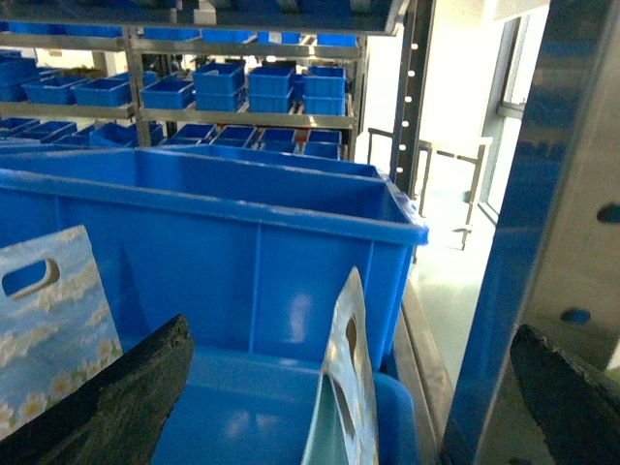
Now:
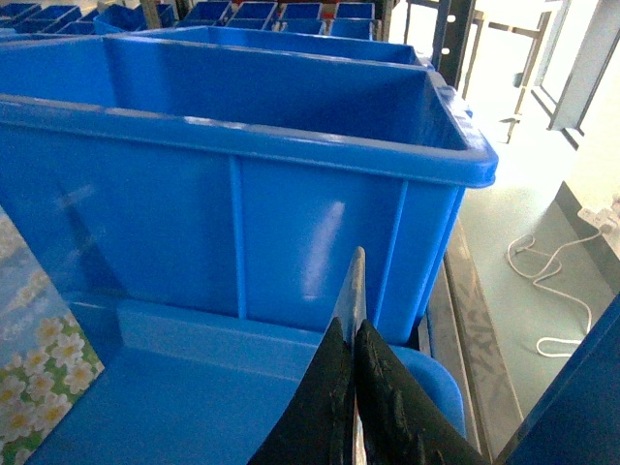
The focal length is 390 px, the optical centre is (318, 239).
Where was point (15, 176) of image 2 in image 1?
[95, 237]
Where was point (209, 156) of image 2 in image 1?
[243, 224]
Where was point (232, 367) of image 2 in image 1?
[241, 392]
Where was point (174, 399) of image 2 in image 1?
[196, 413]
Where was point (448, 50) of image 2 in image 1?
[401, 169]
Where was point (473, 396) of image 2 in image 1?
[430, 410]
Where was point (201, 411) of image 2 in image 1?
[218, 421]
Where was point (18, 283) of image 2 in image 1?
[97, 309]
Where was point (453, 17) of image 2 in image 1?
[404, 146]
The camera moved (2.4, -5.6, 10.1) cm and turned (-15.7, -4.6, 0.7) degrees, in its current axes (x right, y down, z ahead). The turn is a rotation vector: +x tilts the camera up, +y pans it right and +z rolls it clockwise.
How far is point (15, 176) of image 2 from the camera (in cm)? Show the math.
In image 1: (95, 237)
Lens distortion: small
Without the rotation = (95, 237) rotated by (15.7, 4.6, -0.7) degrees = (127, 132)
Disparity in x = 127 - 15 = 112 px
Pixels from centre = 127 - 318 = -191 px
Depth = (focal length * move right - pixels from centre * move ahead) / disparity = (390 * 2.4 - (-191) * 10.1) / 112 = (936 - (-1929.1)) / 112 = 2865.1 / 112 = 25.6 cm
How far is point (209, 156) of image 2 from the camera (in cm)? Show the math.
In image 1: (243, 224)
Lens distortion: small
Without the rotation = (243, 224) rotated by (15.7, 4.6, -0.7) degrees = (271, 115)
Disparity in x = 271 - 209 = 62 px
Pixels from centre = 271 - 318 = -47 px
Depth = (focal length * move right - pixels from centre * move ahead) / disparity = (390 * 2.4 - (-47) * 10.1) / 62 = (936 - (-474.7)) / 62 = 1410.7 / 62 = 22.8 cm
